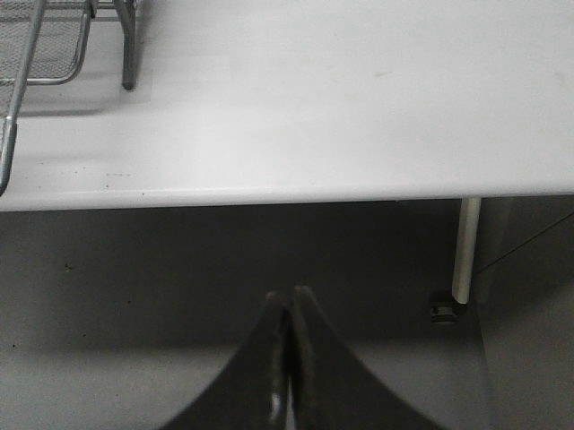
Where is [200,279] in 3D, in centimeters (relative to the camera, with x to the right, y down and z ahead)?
(-20.2, 18.0, 106.8)

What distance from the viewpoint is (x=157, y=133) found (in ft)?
1.317

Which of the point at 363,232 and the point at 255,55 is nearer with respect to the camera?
the point at 255,55

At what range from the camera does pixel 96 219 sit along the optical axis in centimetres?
112.8

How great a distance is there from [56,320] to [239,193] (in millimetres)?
878

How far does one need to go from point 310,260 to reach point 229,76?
0.711 m

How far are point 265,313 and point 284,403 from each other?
3.2 cm

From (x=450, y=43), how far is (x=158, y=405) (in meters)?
0.913

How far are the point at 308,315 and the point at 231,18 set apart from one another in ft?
1.380

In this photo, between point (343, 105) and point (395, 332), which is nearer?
point (343, 105)

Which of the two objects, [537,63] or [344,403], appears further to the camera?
[537,63]

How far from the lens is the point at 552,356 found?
25.40 inches

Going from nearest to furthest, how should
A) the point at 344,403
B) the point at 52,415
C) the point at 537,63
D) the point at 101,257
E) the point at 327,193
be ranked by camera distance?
the point at 344,403
the point at 327,193
the point at 537,63
the point at 52,415
the point at 101,257

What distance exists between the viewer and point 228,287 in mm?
1059

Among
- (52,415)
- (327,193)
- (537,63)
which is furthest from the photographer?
(52,415)

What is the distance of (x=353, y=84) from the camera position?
0.421 metres

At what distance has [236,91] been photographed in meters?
0.419

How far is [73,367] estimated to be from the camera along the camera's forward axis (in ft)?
3.299

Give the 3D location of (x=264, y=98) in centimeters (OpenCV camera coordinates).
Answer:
(-1.9, -10.0, 41.6)

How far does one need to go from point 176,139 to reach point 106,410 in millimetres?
817

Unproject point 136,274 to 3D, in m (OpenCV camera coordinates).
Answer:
(-0.357, 0.170, 1.076)

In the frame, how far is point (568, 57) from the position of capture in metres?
0.433

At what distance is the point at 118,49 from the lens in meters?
0.437
